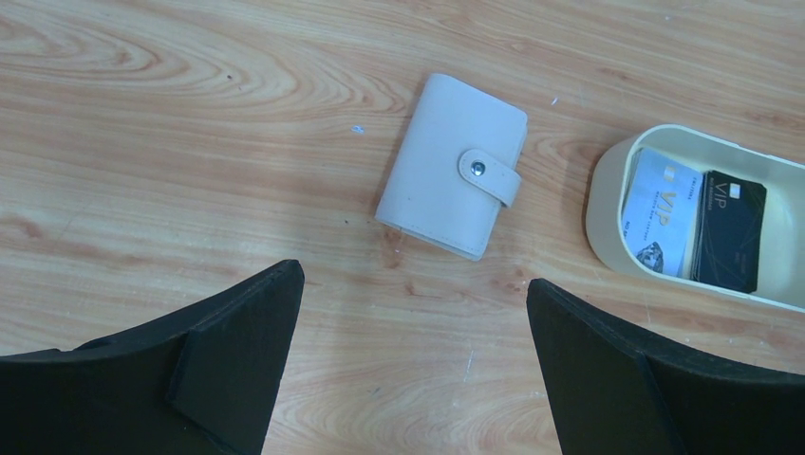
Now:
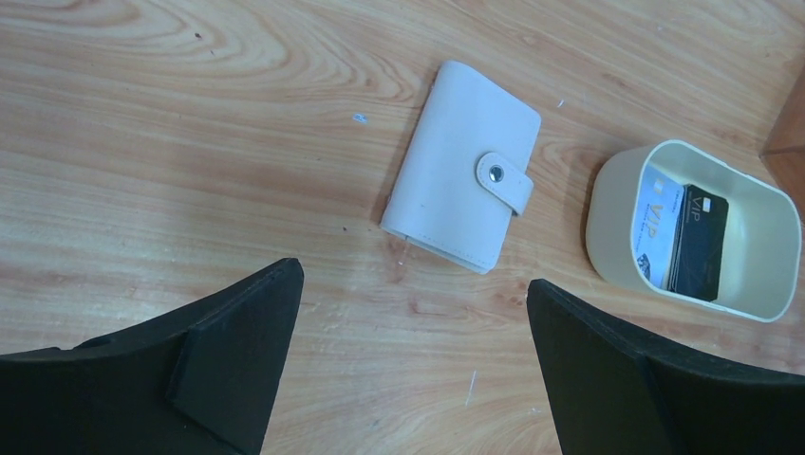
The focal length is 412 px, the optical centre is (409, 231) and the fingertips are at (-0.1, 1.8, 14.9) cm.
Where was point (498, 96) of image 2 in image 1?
[481, 99]
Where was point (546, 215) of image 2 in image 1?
[542, 206]
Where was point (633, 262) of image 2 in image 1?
[628, 250]
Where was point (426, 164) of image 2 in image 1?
[412, 163]
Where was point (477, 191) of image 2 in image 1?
[461, 185]
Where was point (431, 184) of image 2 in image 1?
[417, 180]
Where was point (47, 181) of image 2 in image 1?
[128, 190]
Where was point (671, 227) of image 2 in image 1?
[689, 215]
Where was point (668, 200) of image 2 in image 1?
[683, 187]
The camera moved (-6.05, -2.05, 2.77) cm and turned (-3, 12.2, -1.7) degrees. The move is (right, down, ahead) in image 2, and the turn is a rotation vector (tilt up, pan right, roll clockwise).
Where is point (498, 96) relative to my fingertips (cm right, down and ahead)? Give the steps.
In image 1: (481, 99)
Lens distortion: small
With the camera's turn undone = (481, 99) rotated by (3, -12.2, 1.7) degrees = (397, 78)
Parallax in x = 397 - 498 = -101 px
Pixels from centre = 397 - 409 = -12 px
Depth = (focal length · move right - pixels from centre · move ahead) / parallax = (412 · (-6.05) - (-12) · 2.77) / (-101) = (-2492.6 - (-33.24)) / (-101) = -2459.36 / (-101) = 24.4 cm
Right of the camera = (x - centre x) · depth / focal length = (498 - 409) · 24.4 / 412 = 5.3 cm
Down from the camera = (y - centre y) · depth / focal length = (96 - 231) · 24.4 / 412 = -8.0 cm
From the fingertips = (right, down, depth) - fingertips = (5.3, -8.0, 24.4) - (-0.1, 1.8, 14.9) = (5.4, -9.8, 9.5) cm
Is that point where the fingertips would close? no
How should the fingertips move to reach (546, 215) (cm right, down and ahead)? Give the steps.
In image 1: (542, 206)
Lens distortion: small
With the camera's turn undone = (542, 206) rotated by (3, -12.2, 1.7) degrees = (451, 188)
Parallax in x = 451 - 546 = -95 px
Pixels from centre = 451 - 409 = 42 px
Depth = (focal length · move right - pixels from centre · move ahead) / parallax = (412 · (-6.05) - 42 · 2.77) / (-95) = (-2492.6 - 116.34) / (-95) = -2608.94 / (-95) = 27.5 cm
Right of the camera = (x - centre x) · depth / focal length = (546 - 409) · 27.5 / 412 = 9.1 cm
Down from the camera = (y - centre y) · depth / focal length = (215 - 231) · 27.5 / 412 = -1.1 cm
From the fingertips = (right, down, depth) - fingertips = (9.1, -1.1, 27.5) - (-0.1, 1.8, 14.9) = (9.2, -2.9, 12.6) cm
Is that point where the fingertips would close? no
